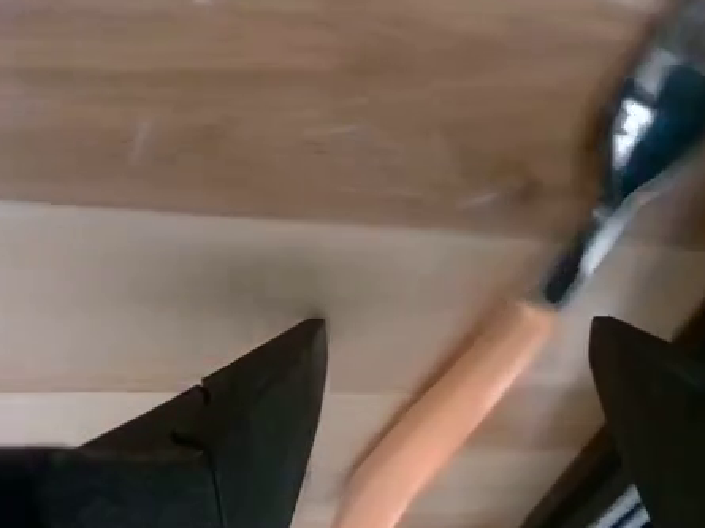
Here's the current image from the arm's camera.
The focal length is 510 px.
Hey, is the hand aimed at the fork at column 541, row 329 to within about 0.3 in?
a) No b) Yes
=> a) No
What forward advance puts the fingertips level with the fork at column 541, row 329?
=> 8 mm
